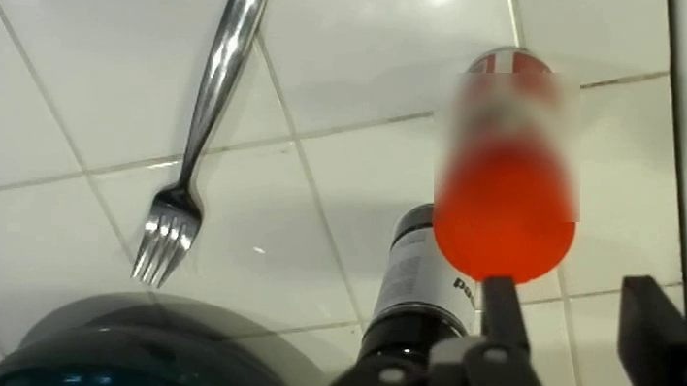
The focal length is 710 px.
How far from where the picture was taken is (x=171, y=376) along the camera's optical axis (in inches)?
14.74

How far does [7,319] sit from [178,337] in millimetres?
120

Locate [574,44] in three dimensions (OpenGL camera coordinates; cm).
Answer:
(9.6, 6.2, -28.9)

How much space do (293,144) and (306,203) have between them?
0.105 ft

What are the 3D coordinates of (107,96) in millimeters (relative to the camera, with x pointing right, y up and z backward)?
(-108, 44, -355)

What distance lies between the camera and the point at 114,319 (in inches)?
16.72

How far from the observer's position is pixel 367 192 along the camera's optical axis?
34.7 centimetres

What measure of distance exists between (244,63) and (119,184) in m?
0.099

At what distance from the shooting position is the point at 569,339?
1.186 ft

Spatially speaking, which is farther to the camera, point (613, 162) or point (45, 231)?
point (45, 231)

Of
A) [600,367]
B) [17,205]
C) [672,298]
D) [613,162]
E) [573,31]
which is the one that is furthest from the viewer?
[17,205]

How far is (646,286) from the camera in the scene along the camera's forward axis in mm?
150

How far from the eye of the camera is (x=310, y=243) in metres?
0.370

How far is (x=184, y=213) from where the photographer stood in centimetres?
36.8

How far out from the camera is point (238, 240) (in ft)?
1.242

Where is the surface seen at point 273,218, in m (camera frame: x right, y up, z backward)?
(-0.034, -0.013, -0.368)

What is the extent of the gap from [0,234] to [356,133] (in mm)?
211

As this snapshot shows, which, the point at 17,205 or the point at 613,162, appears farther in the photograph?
the point at 17,205

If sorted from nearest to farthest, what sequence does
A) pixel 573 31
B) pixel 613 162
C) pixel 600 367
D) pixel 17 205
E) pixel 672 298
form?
pixel 573 31, pixel 613 162, pixel 672 298, pixel 600 367, pixel 17 205

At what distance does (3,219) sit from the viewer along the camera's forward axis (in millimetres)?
407

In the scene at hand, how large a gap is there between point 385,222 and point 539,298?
0.088 m

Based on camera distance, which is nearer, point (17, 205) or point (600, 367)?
point (600, 367)

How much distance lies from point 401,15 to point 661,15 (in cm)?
10.6
